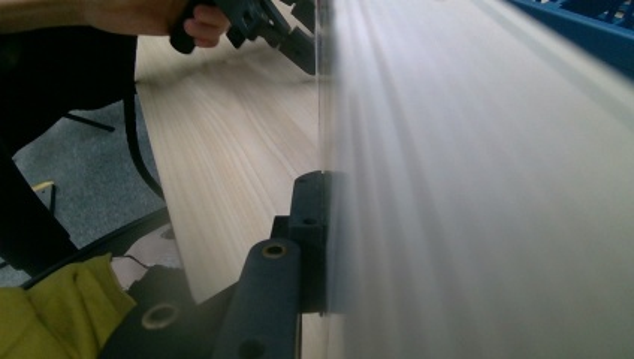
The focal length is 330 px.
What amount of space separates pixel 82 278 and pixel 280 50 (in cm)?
24.8

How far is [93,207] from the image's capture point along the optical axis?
4.177ft

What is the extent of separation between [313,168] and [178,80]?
198 mm

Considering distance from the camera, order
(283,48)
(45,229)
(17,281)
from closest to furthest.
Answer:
(283,48), (45,229), (17,281)

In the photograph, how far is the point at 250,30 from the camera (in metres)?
0.228

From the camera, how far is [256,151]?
0.785ft

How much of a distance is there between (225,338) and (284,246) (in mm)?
26

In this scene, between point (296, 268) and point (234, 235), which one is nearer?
point (296, 268)

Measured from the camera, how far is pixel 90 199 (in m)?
1.301

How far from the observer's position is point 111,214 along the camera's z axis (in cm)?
123.2

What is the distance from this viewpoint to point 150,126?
285mm

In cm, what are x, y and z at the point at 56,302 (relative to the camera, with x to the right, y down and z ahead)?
(-19.6, 9.3, 24.3)

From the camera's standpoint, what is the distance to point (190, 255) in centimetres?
19.2

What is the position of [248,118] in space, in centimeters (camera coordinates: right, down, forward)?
(-5.5, -4.9, 26.6)

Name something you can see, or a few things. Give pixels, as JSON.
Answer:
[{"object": "blurred cover", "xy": [480, 186]}]

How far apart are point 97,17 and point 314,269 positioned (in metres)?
0.290

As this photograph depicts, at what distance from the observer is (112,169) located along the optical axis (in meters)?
1.397

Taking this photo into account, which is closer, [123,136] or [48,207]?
[48,207]
